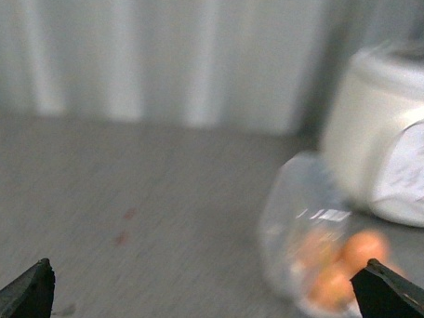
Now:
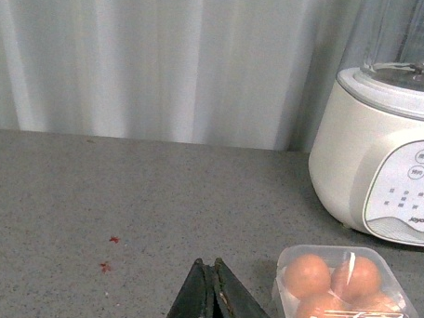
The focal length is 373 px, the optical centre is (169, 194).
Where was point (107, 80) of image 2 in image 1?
[123, 63]
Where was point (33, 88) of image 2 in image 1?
[51, 71]
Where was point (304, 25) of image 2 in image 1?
[320, 7]
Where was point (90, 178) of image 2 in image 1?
[106, 158]
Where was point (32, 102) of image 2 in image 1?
[50, 85]
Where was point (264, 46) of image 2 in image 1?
[279, 29]
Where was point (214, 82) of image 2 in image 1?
[228, 65]
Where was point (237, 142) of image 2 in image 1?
[251, 125]
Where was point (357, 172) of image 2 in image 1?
[367, 152]
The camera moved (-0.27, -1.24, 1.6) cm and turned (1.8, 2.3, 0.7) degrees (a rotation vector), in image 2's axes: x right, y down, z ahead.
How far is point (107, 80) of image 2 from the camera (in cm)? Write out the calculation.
Match in image 1: (123, 63)
Lens distortion: small
With the camera's turn undone = (123, 63) rotated by (-1.8, -2.3, -0.7) degrees = (107, 76)
Parallax in y = 76 − 80 = -4 px, too small to triangulate
Estimated depth ≈ 65.0 cm
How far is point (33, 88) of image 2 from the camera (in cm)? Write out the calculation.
Match in image 1: (51, 71)
Lens distortion: small
With the camera's turn undone = (51, 71) rotated by (-1.8, -2.3, -0.7) degrees = (34, 84)
Parallax in y = 84 − 88 = -4 px, too small to triangulate
Estimated depth ≈ 67.5 cm
